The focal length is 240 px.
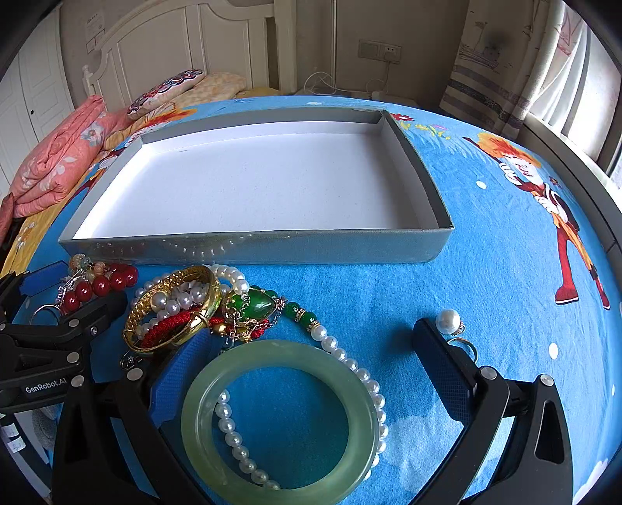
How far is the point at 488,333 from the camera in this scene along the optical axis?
10.8 centimetres

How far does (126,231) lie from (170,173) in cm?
7.9

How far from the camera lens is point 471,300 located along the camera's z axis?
12.2 centimetres

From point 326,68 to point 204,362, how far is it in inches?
42.34

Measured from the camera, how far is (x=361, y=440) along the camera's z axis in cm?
7.2

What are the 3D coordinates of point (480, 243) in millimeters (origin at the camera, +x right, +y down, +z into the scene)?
(125, -10, 147)

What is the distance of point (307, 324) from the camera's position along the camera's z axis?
11.5 centimetres

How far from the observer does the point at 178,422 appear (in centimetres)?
8.2

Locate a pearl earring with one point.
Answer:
(449, 321)

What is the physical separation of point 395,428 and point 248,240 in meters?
0.116

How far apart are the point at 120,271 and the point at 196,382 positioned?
0.327 feet

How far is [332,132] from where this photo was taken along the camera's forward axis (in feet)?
0.751

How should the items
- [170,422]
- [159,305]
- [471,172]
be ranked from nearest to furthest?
[170,422] < [159,305] < [471,172]

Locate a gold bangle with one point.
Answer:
(171, 311)

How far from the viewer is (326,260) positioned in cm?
13.1

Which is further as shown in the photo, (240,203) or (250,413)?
(240,203)

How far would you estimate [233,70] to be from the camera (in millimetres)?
807

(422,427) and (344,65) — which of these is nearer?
(422,427)

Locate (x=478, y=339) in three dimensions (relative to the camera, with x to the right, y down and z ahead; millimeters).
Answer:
(94, 47, 107)

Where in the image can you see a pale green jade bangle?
(280, 420)
